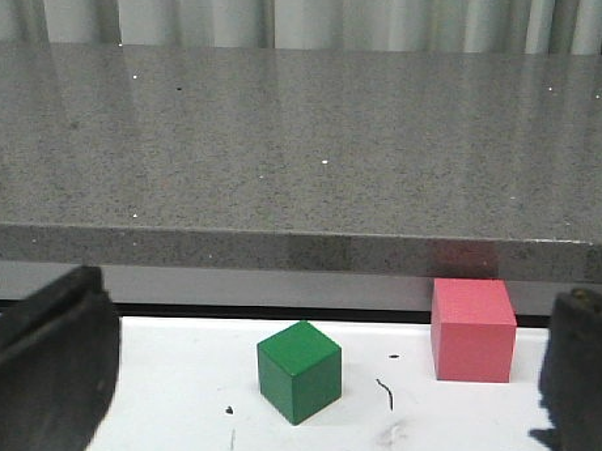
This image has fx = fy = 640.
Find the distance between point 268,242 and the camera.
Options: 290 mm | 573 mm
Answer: 573 mm
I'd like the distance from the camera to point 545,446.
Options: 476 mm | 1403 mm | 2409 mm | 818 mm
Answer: 476 mm
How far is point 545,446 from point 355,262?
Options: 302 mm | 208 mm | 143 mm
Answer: 208 mm
